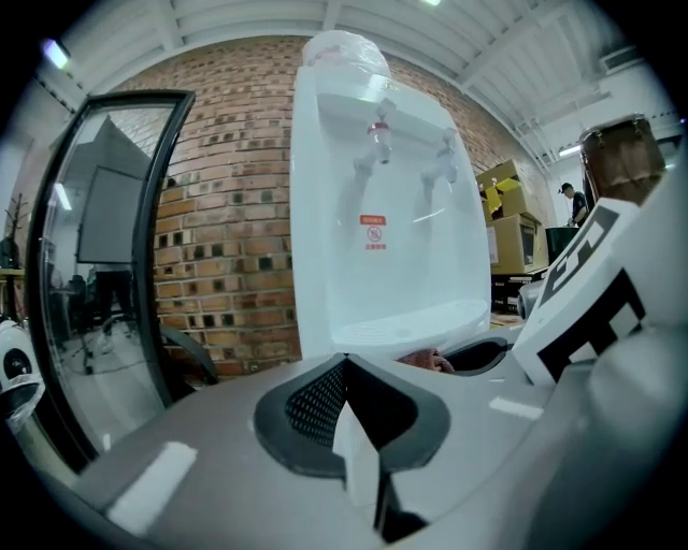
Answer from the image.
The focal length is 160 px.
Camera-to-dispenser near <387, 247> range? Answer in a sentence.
I'd say 19.0 centimetres.

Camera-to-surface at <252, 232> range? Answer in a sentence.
I'd say 50.0 centimetres.

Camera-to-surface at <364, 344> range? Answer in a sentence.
I'd say 13.4 centimetres.

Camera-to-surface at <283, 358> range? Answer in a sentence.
I'd say 52.6 centimetres.

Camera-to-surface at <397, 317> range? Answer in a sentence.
I'd say 18.8 centimetres.

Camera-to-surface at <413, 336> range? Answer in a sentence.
I'd say 13.6 centimetres.

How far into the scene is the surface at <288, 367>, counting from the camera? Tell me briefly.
8.4 centimetres or so.

